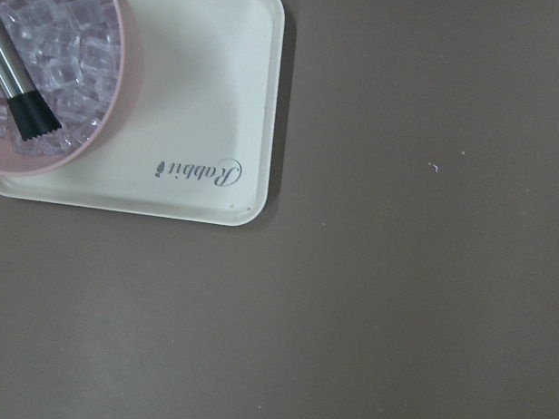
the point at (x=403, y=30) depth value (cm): 33.6
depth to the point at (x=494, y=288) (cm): 36.9
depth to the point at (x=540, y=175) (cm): 34.1
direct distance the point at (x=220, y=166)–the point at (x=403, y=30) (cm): 19.1
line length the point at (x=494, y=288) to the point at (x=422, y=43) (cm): 21.9
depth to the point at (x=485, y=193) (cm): 35.2
